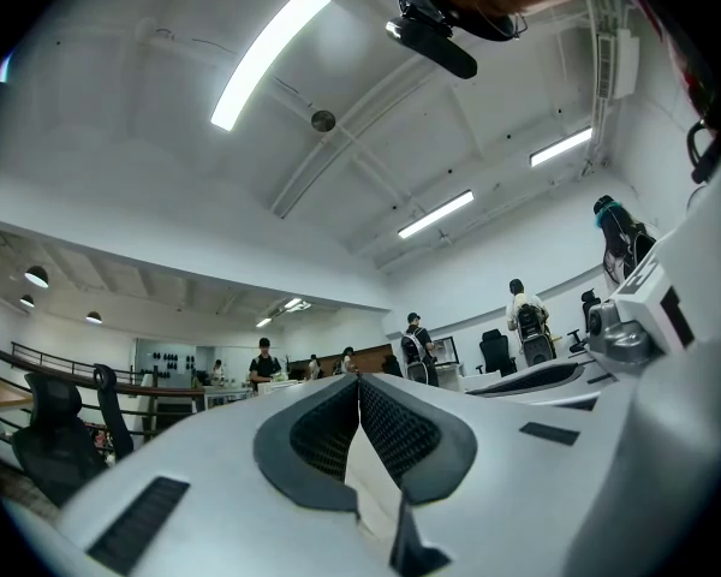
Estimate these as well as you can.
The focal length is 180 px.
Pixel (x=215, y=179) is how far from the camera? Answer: It's roughly 1.74 meters from the lens.
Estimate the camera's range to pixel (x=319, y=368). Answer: 4.64 meters or so.
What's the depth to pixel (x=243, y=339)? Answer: Approximately 4.70 meters.
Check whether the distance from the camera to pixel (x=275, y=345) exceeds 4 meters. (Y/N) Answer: Y.
